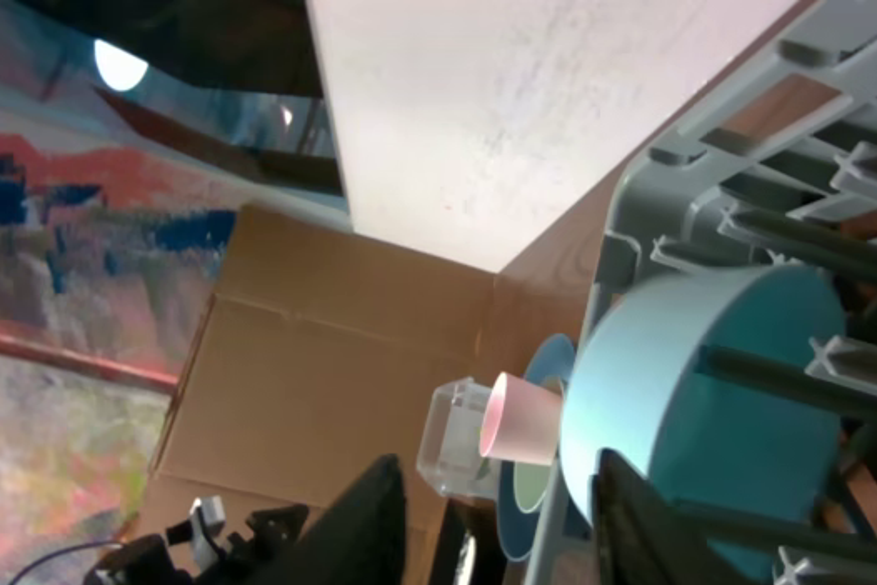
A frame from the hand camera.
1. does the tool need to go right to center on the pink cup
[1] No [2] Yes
2
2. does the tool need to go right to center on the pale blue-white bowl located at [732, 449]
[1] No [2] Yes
2
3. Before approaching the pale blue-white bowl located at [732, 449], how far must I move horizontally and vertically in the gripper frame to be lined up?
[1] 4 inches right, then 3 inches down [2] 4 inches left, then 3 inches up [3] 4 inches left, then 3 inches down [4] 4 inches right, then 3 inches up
1
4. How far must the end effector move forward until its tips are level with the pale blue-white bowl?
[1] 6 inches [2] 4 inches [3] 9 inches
2
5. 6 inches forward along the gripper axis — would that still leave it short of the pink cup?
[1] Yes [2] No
1
